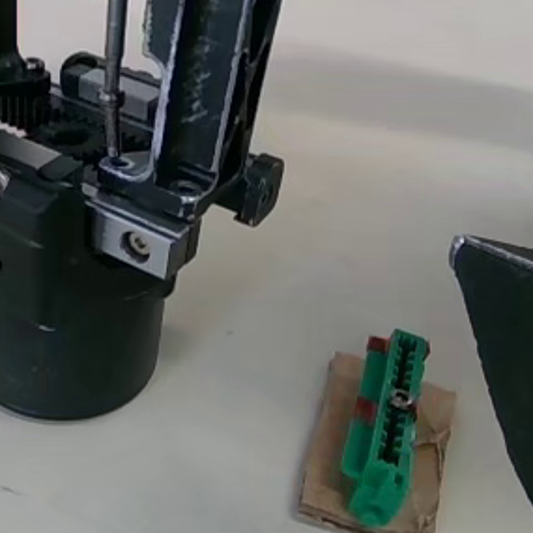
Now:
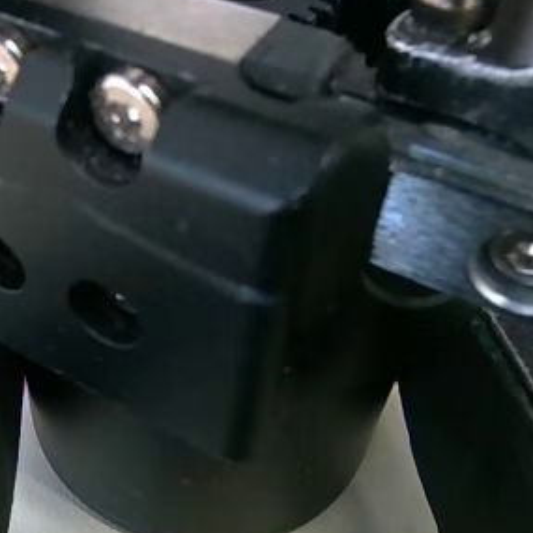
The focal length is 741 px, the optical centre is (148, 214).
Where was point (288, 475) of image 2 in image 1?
[87, 369]
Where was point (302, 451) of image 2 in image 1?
[91, 353]
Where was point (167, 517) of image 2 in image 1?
[29, 394]
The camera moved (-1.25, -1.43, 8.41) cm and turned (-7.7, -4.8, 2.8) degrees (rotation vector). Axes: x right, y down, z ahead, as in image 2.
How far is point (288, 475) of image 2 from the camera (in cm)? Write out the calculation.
Same point in image 1: (87, 369)
Lens distortion: small
With the camera's turn undone = (87, 369) rotated by (7.7, 4.8, -2.8) degrees = (155, 268)
Disparity in y = 268 − 475 = -207 px
Pixels from centre = 268 − 214 = 54 px
Depth = (focal length × move down − pixels from centre × move ahead) ÷ disparity = (741 × (-1.43) − 54 × 8.41) ÷ (-207) = (-1059.63 − 454.14) ÷ (-207) = -1513.77 ÷ (-207) = 7.3 cm
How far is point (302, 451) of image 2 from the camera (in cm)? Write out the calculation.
Same point in image 1: (91, 353)
Lens distortion: small
With the camera's turn undone = (91, 353) rotated by (7.7, 4.8, -2.8) degrees = (158, 253)
Disparity in y = 253 − 451 = -198 px
Pixels from centre = 253 − 214 = 39 px
Depth = (focal length × move down − pixels from centre × move ahead) ÷ disparity = (741 × (-1.43) − 39 × 8.41) ÷ (-198) = (-1059.63 − 327.99) ÷ (-198) = -1387.62 ÷ (-198) = 7.0 cm
